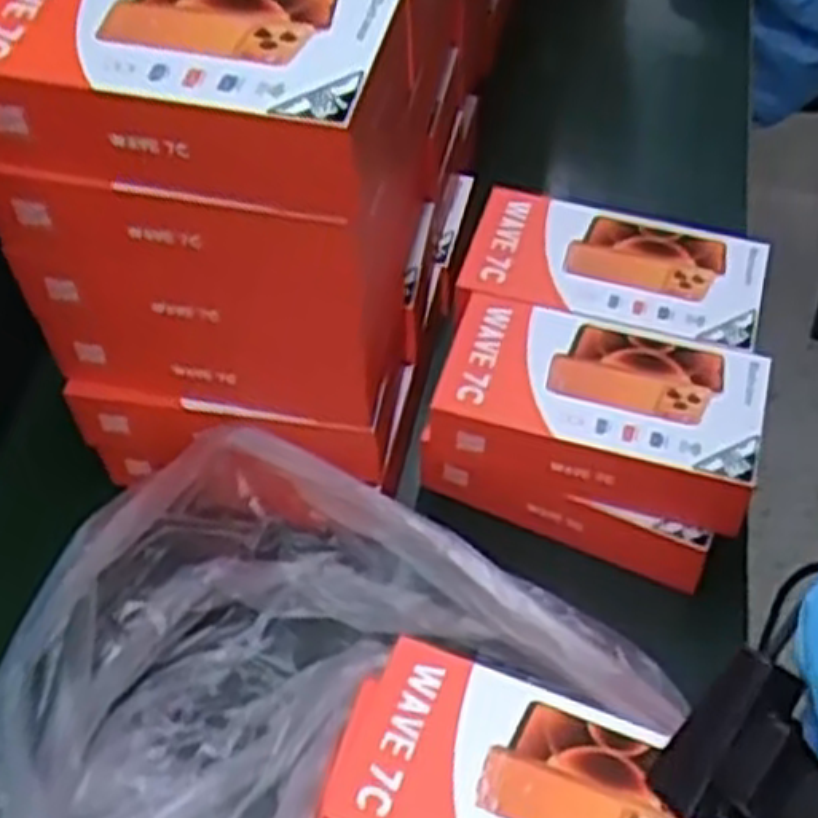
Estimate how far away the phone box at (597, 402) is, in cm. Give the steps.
Endpoints: (443, 363), (760, 449)
True size ~ 19.3 cm
Size in pixels = sqrt((760 - 443)**2 + (449 - 363)**2) = 328 px
Focal length ~ 1140 px
Distance = focal length * true size / size in pixels = 1140 * 19.3 / 328 = 67.1 cm
